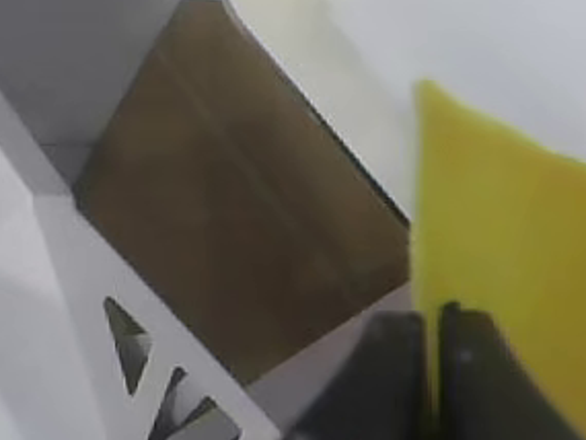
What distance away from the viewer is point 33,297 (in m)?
0.508

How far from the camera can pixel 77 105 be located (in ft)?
5.043

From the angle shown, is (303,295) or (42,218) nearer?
(42,218)

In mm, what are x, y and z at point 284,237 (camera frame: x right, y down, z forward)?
(-11, 24, 1393)

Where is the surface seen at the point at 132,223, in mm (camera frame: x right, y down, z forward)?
(-242, 4, 1592)

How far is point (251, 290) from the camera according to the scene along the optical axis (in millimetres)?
1440

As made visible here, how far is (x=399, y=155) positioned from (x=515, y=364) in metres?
0.173

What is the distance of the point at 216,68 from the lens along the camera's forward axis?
1.463m

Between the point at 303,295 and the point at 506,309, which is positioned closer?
the point at 506,309

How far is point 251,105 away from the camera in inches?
55.91

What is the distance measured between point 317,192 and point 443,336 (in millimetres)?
1242

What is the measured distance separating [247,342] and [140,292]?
0.927m

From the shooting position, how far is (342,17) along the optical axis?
296 mm

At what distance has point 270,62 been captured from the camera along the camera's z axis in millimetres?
284

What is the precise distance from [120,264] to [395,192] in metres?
0.285

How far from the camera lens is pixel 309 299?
137.2 centimetres

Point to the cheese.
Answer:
(541, 286)
